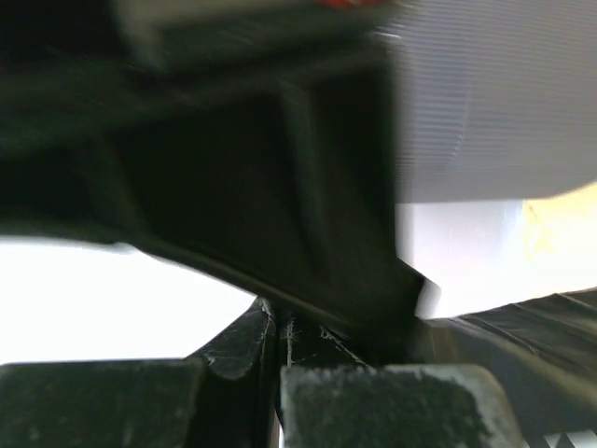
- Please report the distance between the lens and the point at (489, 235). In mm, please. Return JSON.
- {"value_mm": 559}
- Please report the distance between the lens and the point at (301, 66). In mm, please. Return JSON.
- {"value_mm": 65}
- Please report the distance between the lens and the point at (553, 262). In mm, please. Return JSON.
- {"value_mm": 459}
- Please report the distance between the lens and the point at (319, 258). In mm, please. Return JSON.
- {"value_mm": 88}
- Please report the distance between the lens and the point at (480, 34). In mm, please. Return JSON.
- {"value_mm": 321}
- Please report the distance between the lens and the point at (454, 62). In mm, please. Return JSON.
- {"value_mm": 314}
